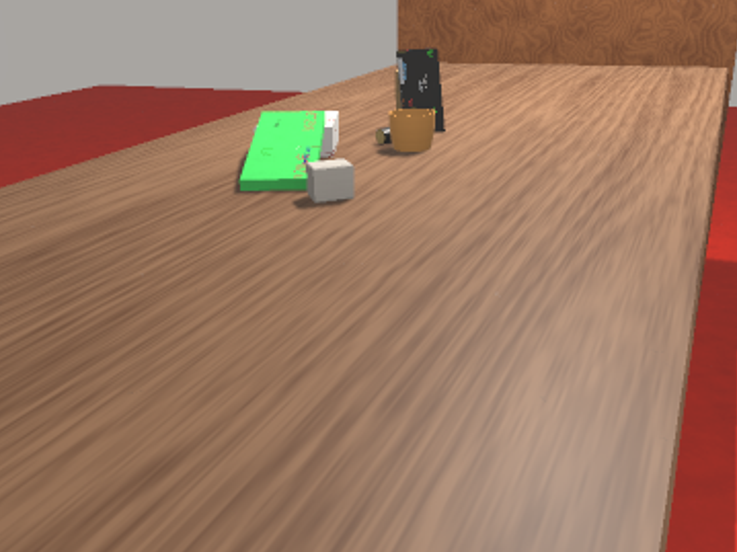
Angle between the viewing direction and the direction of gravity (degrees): 68
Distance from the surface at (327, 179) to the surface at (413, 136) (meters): 0.202
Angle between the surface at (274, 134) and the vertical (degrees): 76
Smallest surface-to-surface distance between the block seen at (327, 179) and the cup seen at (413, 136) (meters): 0.162
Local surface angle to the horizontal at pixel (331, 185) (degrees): 90
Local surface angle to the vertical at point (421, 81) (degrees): 21
